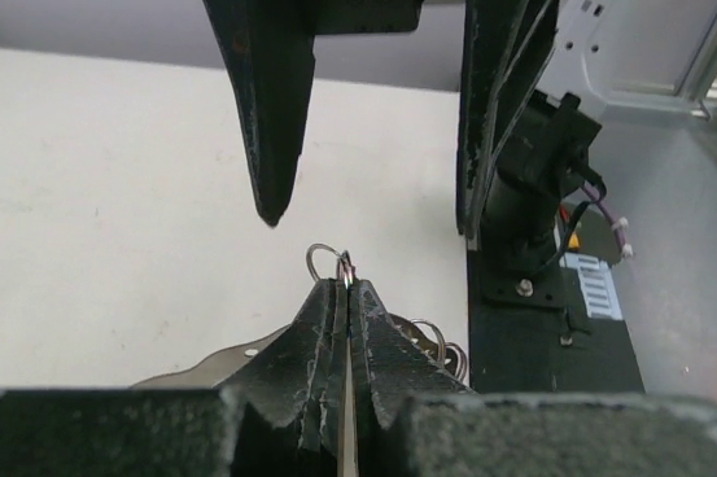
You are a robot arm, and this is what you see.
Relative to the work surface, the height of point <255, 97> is 11.0 inches.
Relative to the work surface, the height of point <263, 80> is 11.1 inches.
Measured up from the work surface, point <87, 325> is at 0.0 inches.
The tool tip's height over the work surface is 9.8 inches.
